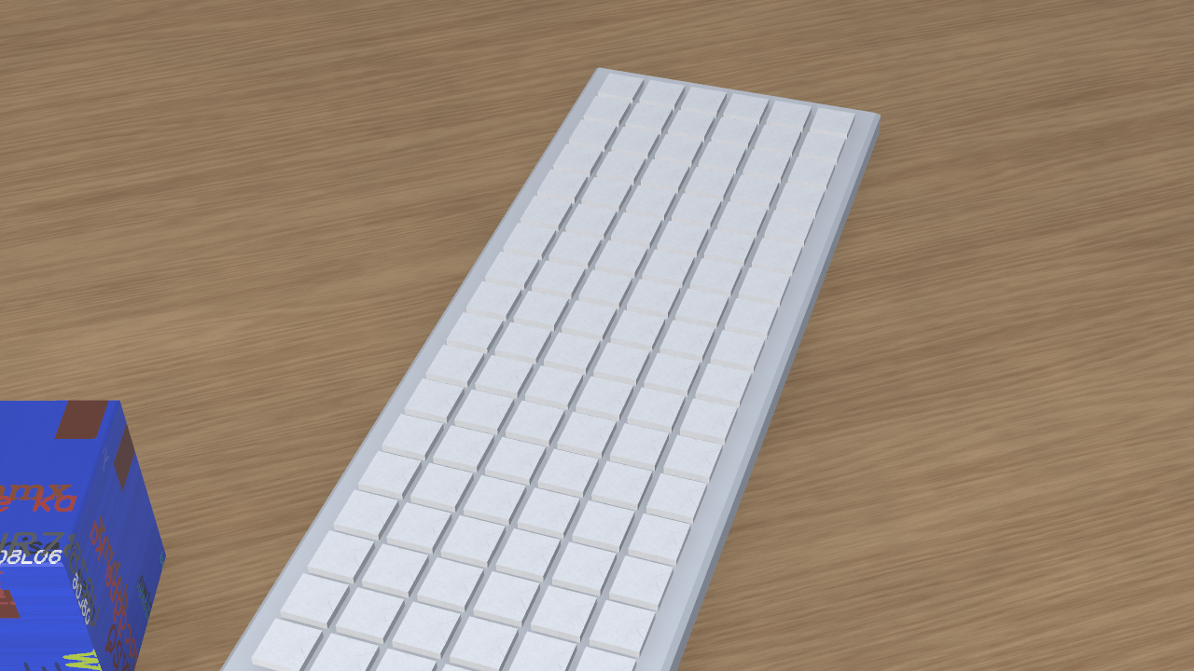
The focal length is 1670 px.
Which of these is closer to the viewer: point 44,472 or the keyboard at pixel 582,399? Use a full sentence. Out of point 44,472 and the keyboard at pixel 582,399, closest to the camera is point 44,472.
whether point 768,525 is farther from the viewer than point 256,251 no
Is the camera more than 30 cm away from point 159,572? yes
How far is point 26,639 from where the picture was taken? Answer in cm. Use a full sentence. Point 26,639 has a depth from the camera of 48.2 cm.
